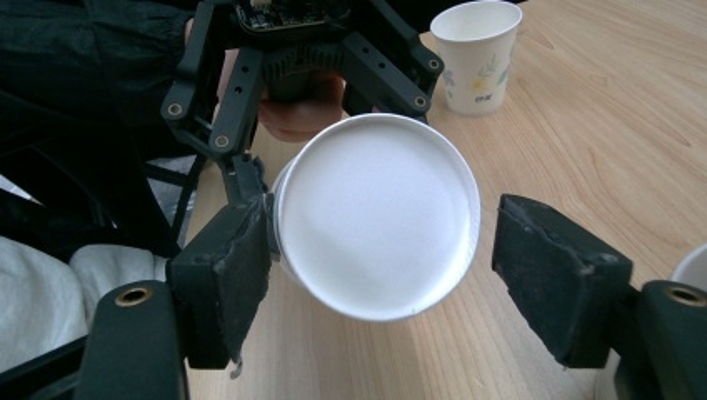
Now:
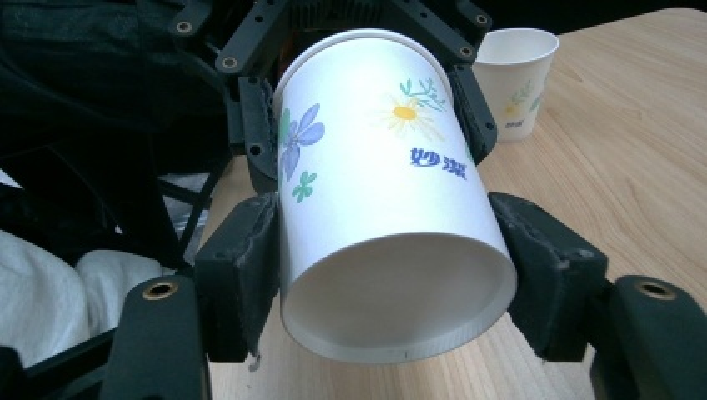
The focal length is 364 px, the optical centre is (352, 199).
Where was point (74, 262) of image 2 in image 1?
[67, 259]
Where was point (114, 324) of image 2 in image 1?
hidden
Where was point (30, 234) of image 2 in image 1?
[21, 235]
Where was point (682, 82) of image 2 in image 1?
[648, 44]
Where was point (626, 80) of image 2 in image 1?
[595, 45]
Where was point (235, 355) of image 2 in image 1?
on the gripper
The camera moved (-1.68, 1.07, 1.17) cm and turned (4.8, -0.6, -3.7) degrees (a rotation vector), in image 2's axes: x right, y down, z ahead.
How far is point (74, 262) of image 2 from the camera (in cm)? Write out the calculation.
Same point in image 1: (67, 259)
Lens distortion: small
With the camera's turn undone = (67, 259) rotated by (-4.8, 0.6, 3.7) degrees = (65, 271)
Parallax in x = 65 − 74 = -9 px, too small to triangulate
Estimated depth ≈ 32.4 cm
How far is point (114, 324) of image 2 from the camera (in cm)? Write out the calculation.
Same point in image 1: hidden, so can't triangulate
Estimated depth ≈ 27.0 cm
